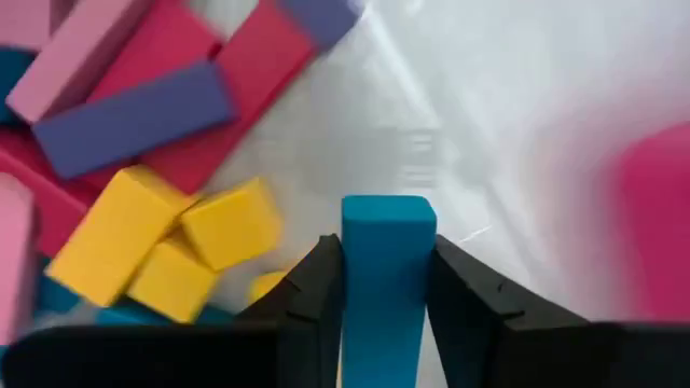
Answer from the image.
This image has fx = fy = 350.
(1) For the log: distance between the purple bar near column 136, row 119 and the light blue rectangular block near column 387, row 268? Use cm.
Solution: The segment joining the purple bar near column 136, row 119 and the light blue rectangular block near column 387, row 268 has a length of 12.2 cm.
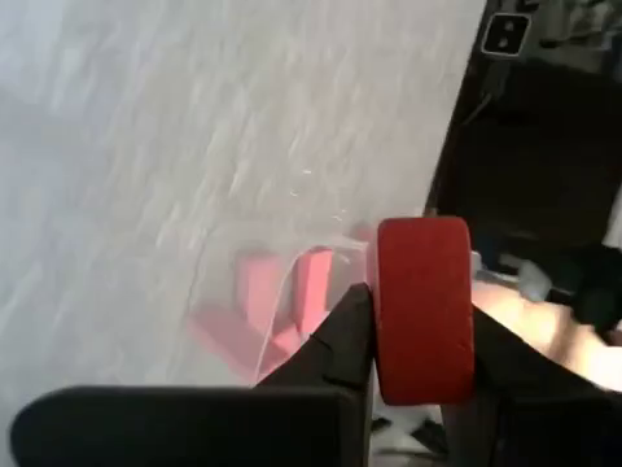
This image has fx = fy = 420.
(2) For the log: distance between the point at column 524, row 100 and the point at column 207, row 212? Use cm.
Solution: The segment joining the point at column 524, row 100 and the point at column 207, row 212 has a length of 40.2 cm.
